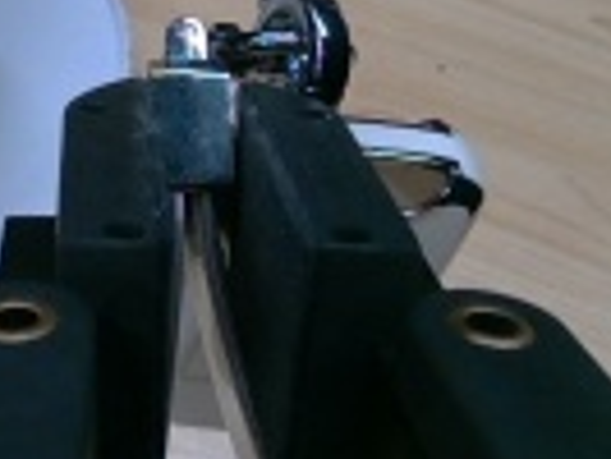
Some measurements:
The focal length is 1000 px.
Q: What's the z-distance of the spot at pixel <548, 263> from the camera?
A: Around 258 mm.
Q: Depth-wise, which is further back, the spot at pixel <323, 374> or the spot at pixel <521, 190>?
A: The spot at pixel <521, 190>.
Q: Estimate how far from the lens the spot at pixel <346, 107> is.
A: Around 275 mm.
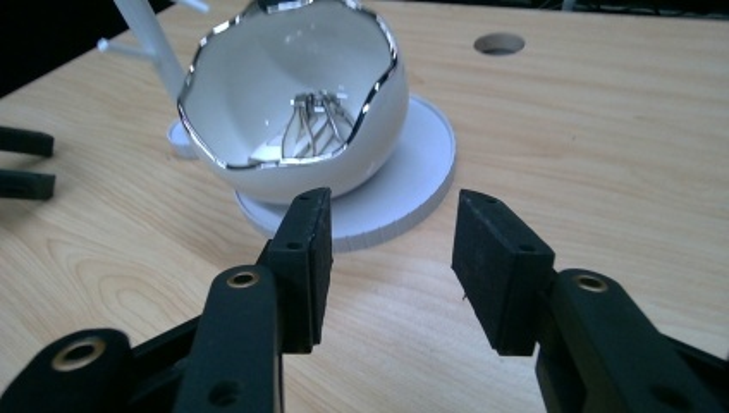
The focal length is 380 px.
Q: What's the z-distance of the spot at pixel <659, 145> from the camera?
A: Around 255 mm.
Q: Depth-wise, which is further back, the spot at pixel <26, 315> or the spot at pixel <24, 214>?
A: The spot at pixel <24, 214>.
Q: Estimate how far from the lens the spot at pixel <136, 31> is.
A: Around 267 mm.
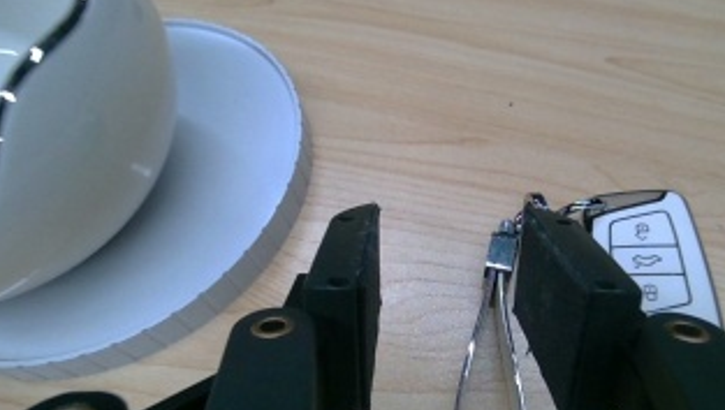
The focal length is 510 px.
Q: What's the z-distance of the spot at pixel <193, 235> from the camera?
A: Around 184 mm.
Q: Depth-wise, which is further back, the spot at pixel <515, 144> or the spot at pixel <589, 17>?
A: The spot at pixel <589, 17>.
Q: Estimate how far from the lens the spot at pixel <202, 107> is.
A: Around 221 mm.
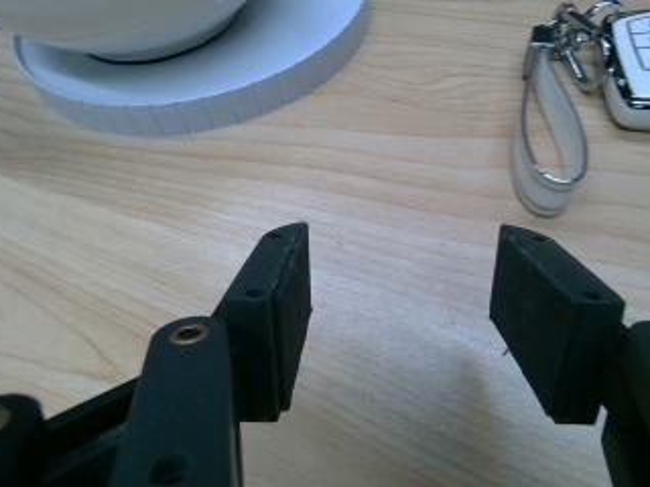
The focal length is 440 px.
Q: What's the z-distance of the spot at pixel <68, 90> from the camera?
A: Around 189 mm.
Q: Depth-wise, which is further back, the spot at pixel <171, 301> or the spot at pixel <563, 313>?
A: The spot at pixel <171, 301>.
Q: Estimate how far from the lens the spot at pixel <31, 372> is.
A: Around 136 mm.
